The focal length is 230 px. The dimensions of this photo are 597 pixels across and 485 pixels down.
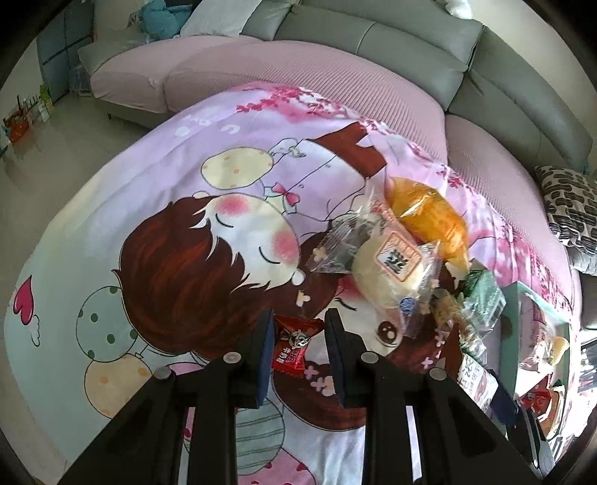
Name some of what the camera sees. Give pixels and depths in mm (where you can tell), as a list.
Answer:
- small red candy [295,343]: 117 mm
- cartoon cloth [156,194]: 175 mm
- cartoon-print cloth [186,242]: 162 mm
- pale tiled floor [56,149]

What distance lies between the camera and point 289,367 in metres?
0.115

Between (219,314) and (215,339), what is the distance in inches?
0.70

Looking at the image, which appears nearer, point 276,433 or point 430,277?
point 276,433

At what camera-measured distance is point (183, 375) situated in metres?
0.068

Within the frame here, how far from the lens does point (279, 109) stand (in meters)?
0.265

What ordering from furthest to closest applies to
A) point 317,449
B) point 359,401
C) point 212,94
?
point 212,94 → point 317,449 → point 359,401

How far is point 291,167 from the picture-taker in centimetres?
20.8

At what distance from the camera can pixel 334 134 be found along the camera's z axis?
253 mm

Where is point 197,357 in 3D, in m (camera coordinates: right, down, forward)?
(-0.067, 0.067, 0.133)

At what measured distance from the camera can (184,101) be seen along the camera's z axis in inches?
18.05

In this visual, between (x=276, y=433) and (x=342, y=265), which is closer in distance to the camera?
(x=276, y=433)

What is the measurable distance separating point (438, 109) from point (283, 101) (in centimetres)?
62.1

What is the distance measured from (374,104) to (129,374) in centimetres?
53.7

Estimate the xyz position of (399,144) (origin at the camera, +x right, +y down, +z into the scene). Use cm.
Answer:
(14.9, -16.3, 28.1)

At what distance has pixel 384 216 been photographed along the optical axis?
0.156 m

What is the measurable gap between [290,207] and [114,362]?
18.9 centimetres

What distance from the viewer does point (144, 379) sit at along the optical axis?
0.115 metres
